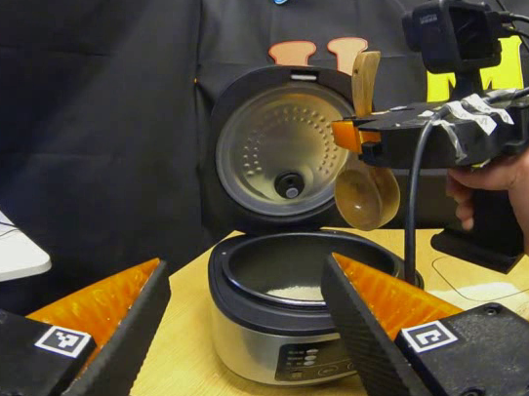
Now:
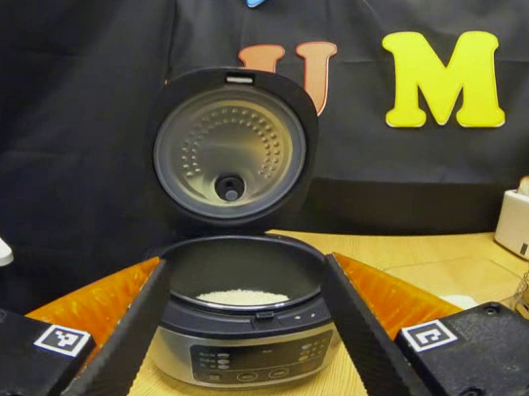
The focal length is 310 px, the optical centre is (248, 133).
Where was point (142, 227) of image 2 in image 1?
[175, 228]
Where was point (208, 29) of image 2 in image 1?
[236, 27]
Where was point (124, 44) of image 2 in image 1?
[152, 43]
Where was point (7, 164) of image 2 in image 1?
[36, 167]
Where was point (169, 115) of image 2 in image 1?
[232, 113]
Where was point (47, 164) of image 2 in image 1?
[78, 166]
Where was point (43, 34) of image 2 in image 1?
[69, 35]
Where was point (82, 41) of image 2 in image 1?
[110, 41]
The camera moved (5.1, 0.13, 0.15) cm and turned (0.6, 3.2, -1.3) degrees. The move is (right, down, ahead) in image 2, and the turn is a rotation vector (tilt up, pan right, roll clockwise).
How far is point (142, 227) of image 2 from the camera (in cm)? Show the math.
In image 1: (175, 228)
Lens distortion: too large to triangulate
Estimated depth ≈ 97.1 cm
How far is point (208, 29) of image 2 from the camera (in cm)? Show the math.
In image 1: (236, 27)
Lens distortion: too large to triangulate
Estimated depth ≈ 101.3 cm
